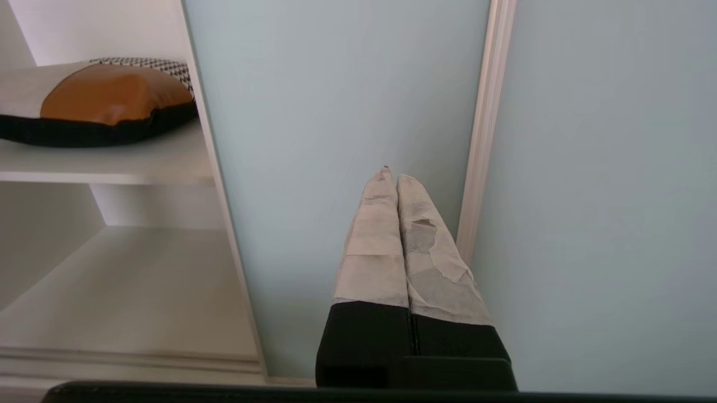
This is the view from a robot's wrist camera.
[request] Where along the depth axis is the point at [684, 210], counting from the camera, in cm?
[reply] 43.6
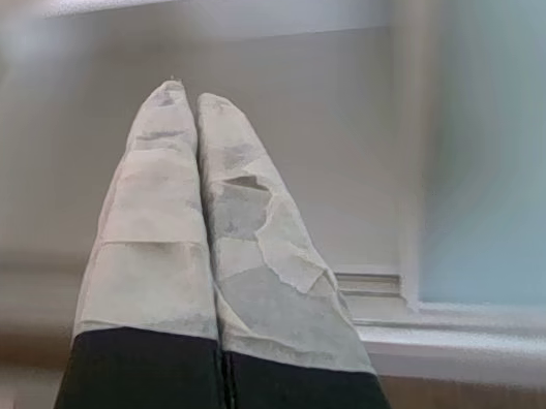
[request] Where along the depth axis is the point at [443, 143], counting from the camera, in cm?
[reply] 58.8
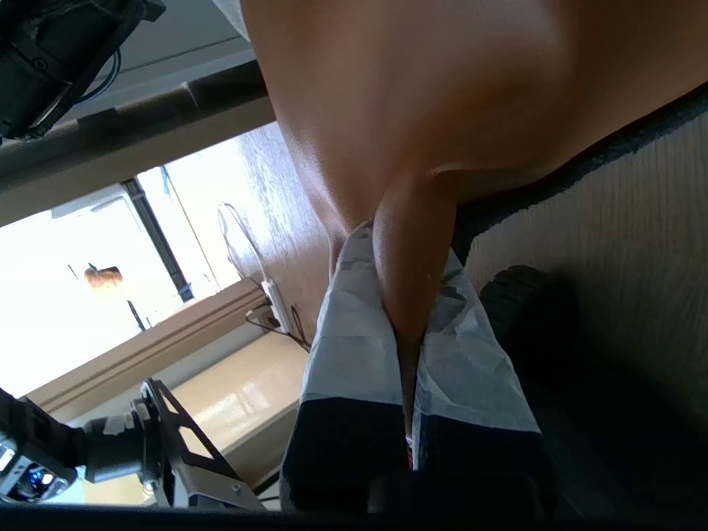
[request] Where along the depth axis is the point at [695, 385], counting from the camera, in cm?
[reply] 49.0
